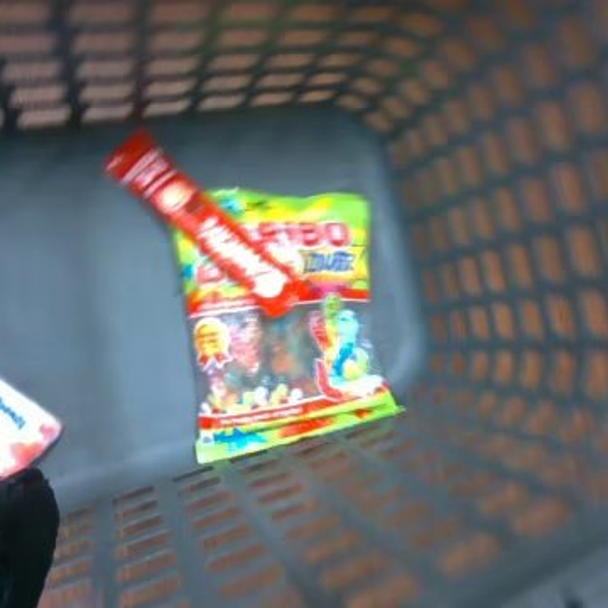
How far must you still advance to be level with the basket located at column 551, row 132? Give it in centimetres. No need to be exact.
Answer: For the fingertips to be even with the basket located at column 551, row 132, the arm must advance 24 cm.
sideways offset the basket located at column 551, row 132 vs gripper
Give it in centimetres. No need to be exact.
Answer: The left/right displacement of the basket located at column 551, row 132 relative to the tool tip is 11 cm right.
